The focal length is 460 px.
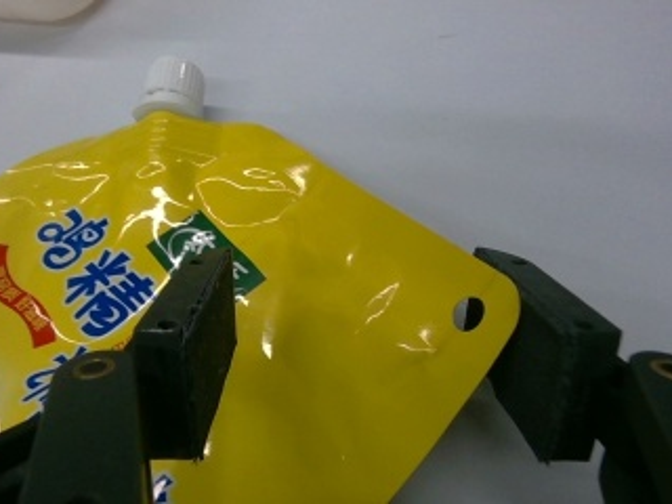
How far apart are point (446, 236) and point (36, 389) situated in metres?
0.12

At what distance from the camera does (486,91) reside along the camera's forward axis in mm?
155

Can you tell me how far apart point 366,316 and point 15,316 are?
0.10m

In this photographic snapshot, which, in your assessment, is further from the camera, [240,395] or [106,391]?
[240,395]

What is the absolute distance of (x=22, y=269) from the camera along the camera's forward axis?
0.13 m

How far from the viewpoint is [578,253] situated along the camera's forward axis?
0.12 m

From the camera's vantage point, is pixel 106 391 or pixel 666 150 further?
pixel 666 150

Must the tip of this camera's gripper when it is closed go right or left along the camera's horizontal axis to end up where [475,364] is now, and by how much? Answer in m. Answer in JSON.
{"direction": "right", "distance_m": 0.020}

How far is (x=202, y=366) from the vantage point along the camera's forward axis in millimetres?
73

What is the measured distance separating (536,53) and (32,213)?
0.18m

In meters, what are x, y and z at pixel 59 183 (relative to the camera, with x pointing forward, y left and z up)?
(0.142, 0.089, 0.022)

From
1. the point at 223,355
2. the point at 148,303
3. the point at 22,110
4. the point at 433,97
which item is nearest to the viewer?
the point at 223,355

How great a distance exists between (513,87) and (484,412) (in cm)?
10.6

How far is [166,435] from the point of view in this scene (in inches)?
2.72

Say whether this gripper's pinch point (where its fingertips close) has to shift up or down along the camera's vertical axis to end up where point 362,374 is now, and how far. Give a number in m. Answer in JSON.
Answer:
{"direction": "down", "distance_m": 0.020}

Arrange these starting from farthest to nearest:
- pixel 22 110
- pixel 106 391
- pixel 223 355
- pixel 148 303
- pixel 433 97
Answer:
pixel 22 110
pixel 433 97
pixel 148 303
pixel 223 355
pixel 106 391

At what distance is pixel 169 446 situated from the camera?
0.07 meters

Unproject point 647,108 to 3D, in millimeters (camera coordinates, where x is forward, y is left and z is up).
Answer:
(145, -96, 44)

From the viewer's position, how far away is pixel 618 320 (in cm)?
11.5

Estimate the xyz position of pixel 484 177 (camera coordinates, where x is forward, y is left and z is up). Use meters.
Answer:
(0.139, -0.044, 0.022)

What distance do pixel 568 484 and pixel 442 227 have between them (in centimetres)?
6.8

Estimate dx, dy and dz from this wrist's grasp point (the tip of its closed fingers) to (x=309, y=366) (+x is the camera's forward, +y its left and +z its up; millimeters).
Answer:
(-6, 9, -20)

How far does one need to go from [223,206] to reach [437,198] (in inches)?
2.50

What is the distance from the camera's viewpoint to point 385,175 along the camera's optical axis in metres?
0.14

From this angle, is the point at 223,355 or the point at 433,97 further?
the point at 433,97

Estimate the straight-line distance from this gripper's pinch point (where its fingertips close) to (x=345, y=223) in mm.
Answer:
16

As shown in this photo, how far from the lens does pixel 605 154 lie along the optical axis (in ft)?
0.46
